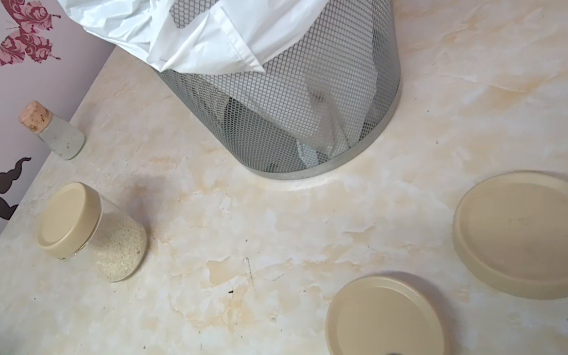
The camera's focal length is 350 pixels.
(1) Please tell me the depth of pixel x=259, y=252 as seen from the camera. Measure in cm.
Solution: 37 centimetres
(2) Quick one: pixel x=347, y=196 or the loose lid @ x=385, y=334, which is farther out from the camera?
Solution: pixel x=347, y=196
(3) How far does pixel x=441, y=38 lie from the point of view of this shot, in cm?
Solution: 42 centimetres
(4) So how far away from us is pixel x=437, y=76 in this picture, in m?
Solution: 0.40 metres
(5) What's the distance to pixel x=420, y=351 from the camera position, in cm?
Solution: 27 centimetres
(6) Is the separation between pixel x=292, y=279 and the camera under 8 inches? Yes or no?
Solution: no
